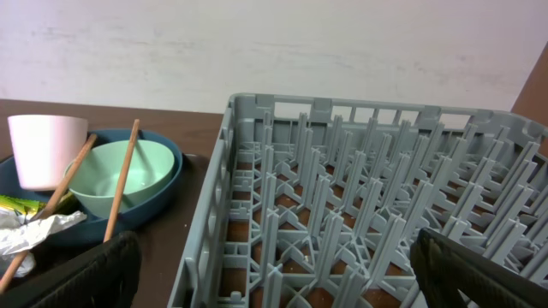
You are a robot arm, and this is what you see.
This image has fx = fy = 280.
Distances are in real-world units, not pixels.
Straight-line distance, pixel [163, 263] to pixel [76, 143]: 17.9 cm.
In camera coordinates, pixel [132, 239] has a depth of 9.1 cm.
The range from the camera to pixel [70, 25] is 52.2 cm.
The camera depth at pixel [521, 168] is 33.5 cm.
